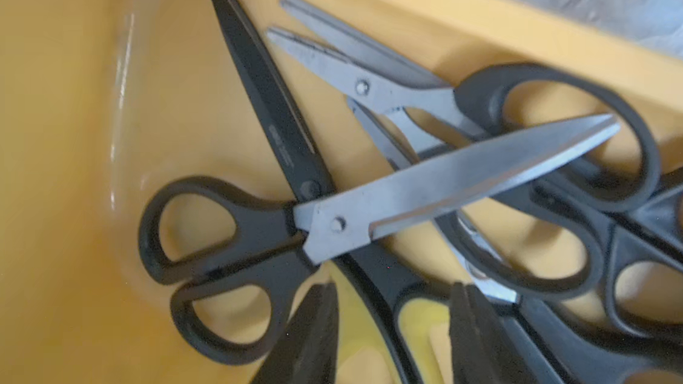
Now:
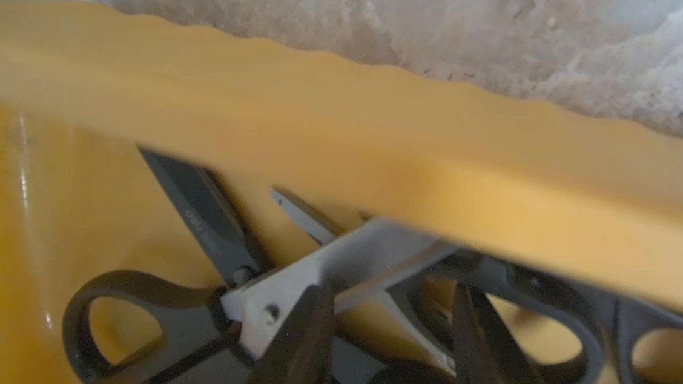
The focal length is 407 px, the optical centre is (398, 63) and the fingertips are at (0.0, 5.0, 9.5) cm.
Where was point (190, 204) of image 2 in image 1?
[272, 120]
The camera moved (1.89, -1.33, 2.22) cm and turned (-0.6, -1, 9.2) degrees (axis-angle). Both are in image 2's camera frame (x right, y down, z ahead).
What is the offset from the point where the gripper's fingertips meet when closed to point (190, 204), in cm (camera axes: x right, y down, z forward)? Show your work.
Match in image 1: (272, 120)
Lens distortion: small
Without the rotation = (272, 120) rotated by (0.6, 1, -9.2) degrees = (290, 134)
Shift in x = 290 - 190 = 100 px
Pixels from centre = 290 - 398 = -108 px
Depth = (focal length * move right - pixels from centre * move ahead) / shift = (407 * 1.89 - (-108) * 2.22) / 100 = (769.23 - (-239.76)) / 100 = 1008.99 / 100 = 10.1 cm
Right of the camera: about -5.2 cm
Down from the camera: about 3.3 cm
From the fingertips = (right, down, depth) - fingertips = (-5.2, 3.3, 10.1) - (0.0, 5.0, 9.5) = (-5.2, -1.7, 0.6) cm
If I closed now, would that point be between the fingertips? no
